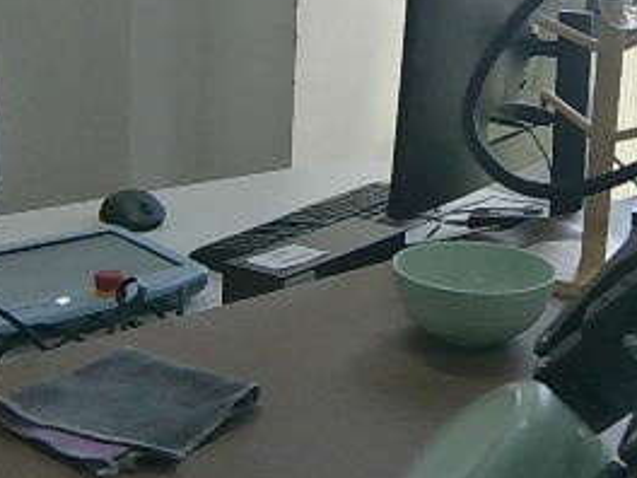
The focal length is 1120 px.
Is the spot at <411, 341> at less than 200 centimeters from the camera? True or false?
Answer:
True.
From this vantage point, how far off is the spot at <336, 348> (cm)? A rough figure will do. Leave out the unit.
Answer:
88
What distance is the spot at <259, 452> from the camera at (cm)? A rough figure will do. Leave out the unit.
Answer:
72
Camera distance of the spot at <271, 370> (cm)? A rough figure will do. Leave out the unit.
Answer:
84
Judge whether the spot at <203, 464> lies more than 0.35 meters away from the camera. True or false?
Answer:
True.
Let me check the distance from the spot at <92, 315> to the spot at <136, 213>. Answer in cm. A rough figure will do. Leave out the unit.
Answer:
38
